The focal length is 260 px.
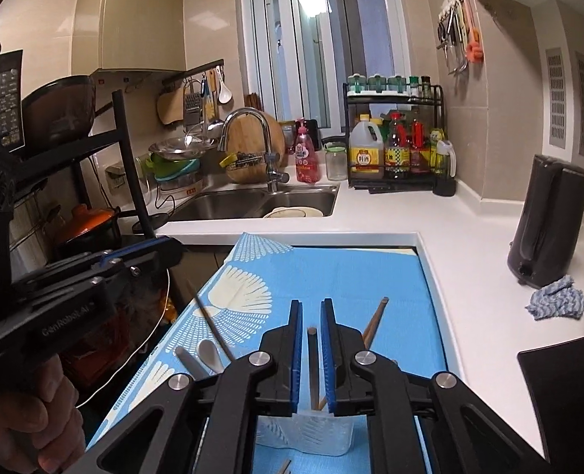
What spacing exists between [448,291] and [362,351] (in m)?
0.396

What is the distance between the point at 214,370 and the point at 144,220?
69.4 cm

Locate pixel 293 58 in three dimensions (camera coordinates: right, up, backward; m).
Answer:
(-0.006, 0.861, -1.047)

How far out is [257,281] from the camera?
22.34 inches

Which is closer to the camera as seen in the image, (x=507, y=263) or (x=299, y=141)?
(x=507, y=263)

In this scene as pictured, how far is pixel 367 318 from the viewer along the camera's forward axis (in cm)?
43.8

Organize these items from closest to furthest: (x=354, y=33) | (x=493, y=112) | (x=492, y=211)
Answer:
(x=493, y=112) → (x=492, y=211) → (x=354, y=33)

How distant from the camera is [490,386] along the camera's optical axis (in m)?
0.212

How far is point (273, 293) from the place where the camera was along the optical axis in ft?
1.739

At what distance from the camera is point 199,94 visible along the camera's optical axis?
1.105m

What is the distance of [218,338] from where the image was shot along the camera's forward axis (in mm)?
413

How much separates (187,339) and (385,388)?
1.472 ft

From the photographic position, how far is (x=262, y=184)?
117.3 centimetres

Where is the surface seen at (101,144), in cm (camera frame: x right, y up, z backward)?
(-53.3, 25.7, -54.9)

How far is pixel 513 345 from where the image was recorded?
0.826 feet

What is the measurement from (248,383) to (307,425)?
19.3 centimetres

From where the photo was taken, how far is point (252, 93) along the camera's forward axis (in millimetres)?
1115

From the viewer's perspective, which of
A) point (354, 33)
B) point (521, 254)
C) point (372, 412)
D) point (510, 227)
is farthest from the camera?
point (354, 33)

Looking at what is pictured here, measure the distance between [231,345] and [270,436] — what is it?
0.195 meters

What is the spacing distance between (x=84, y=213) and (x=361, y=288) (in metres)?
0.810

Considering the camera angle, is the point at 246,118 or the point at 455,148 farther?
the point at 246,118

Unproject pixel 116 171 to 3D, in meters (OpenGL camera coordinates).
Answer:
(-0.751, 0.281, -0.907)

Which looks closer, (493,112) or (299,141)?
(493,112)
